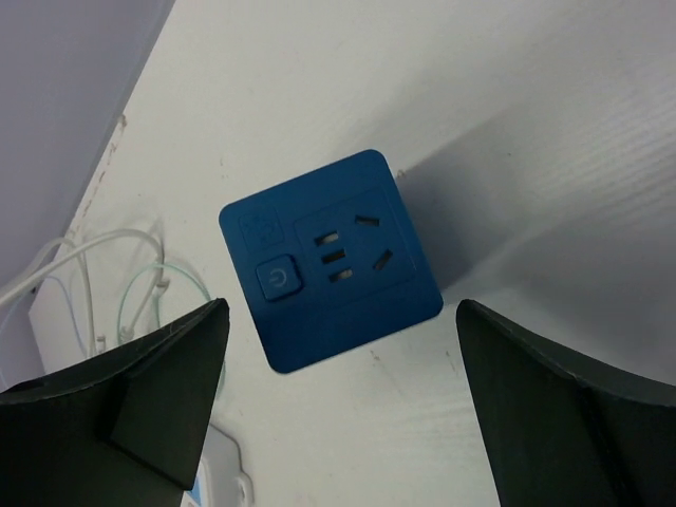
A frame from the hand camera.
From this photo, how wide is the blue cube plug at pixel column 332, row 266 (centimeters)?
That'd be about 5.8 centimeters.
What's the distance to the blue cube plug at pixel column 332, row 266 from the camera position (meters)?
Depth: 0.132 meters.
